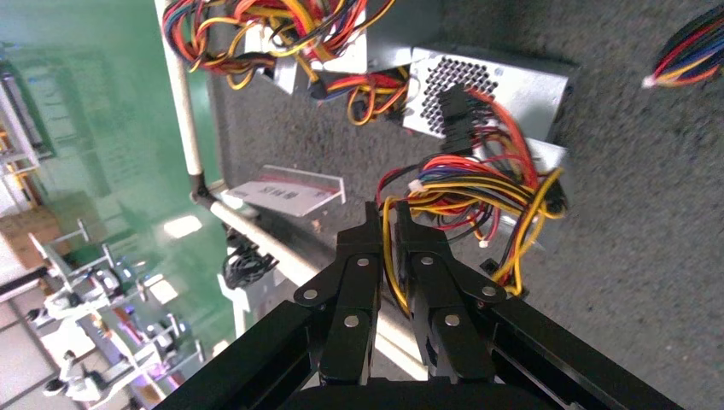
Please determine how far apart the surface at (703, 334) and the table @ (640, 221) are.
approximately 5.8 inches

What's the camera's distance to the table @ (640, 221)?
approximately 15.3 inches

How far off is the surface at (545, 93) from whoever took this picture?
approximately 13.0 inches

